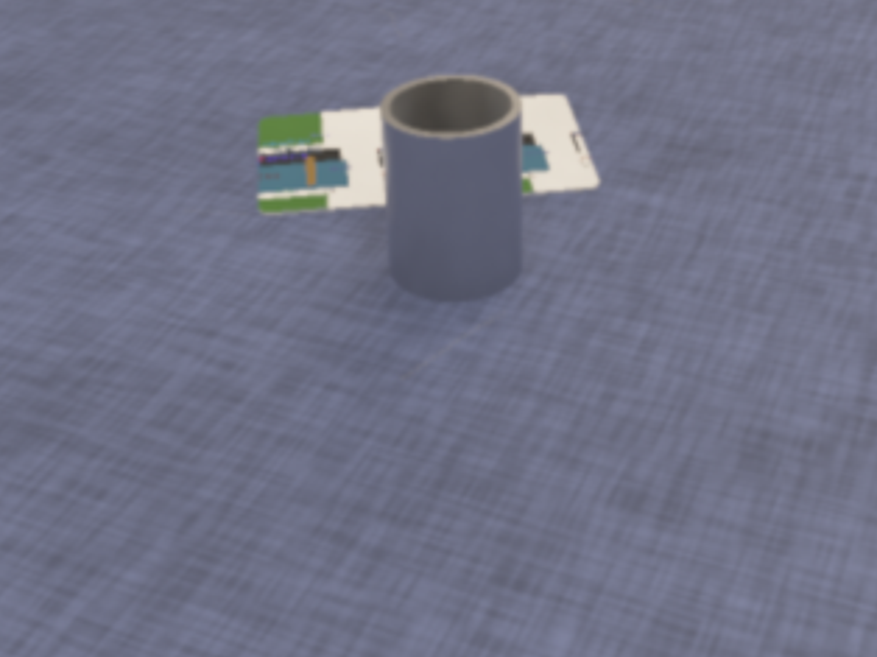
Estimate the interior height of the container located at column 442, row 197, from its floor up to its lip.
1.5 inches
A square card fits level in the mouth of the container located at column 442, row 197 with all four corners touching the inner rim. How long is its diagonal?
1.1 inches
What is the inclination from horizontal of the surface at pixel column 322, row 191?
0°
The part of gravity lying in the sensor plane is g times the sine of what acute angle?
55°
